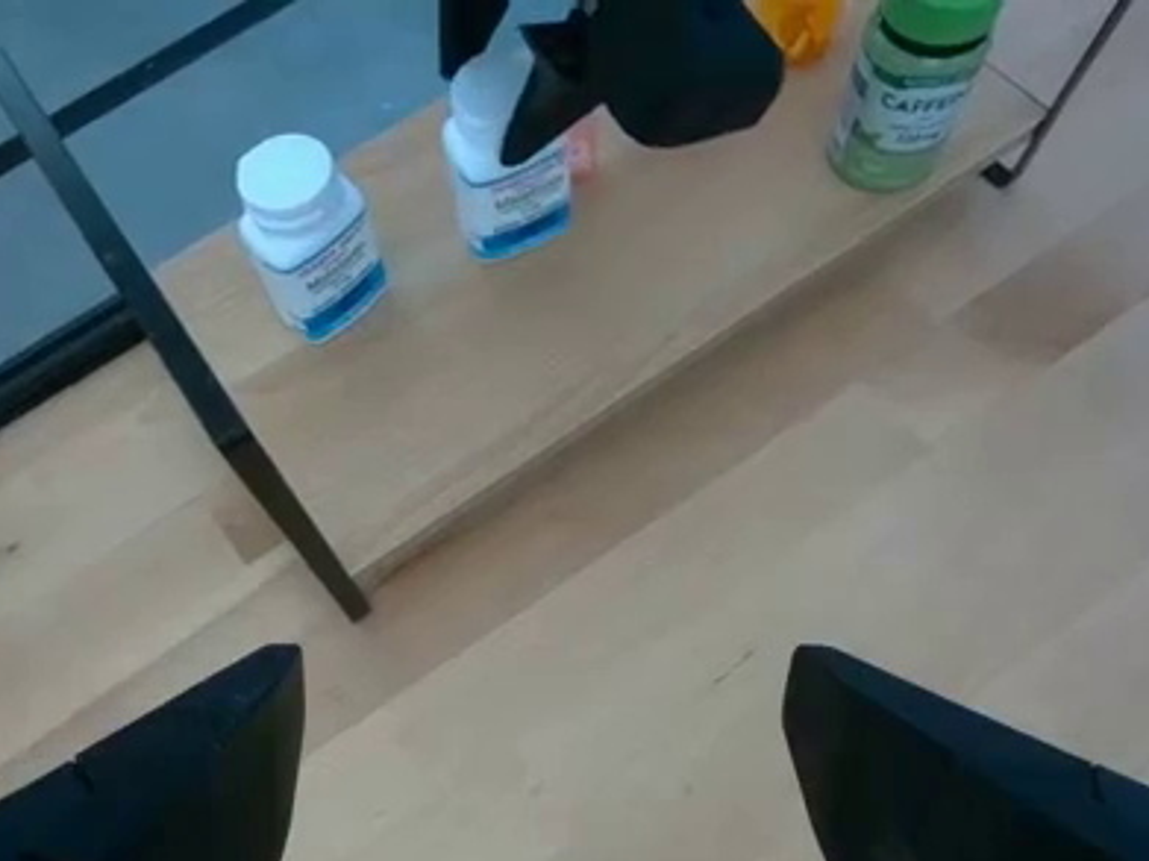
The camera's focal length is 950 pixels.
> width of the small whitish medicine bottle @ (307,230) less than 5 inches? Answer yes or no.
yes
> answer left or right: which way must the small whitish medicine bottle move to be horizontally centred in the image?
right
